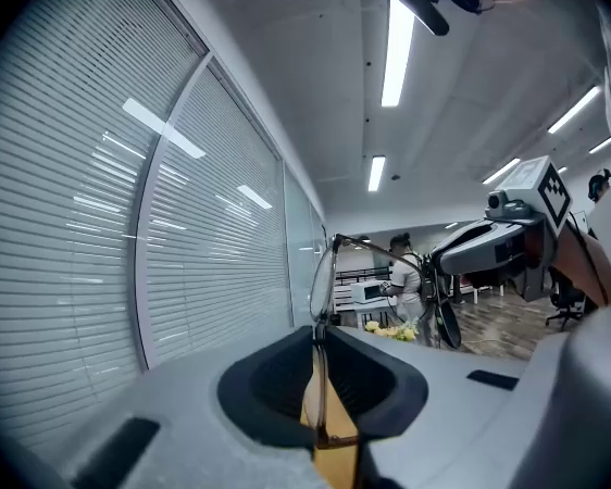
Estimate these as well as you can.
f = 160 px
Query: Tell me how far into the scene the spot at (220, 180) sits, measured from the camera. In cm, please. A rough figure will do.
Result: 69
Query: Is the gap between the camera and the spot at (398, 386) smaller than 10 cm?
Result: Yes.
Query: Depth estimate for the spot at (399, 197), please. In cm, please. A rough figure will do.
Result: 389
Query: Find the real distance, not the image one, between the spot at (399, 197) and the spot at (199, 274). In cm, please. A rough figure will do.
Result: 463
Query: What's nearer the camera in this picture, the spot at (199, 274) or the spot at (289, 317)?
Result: spot at (199, 274)
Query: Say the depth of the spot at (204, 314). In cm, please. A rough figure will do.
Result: 52
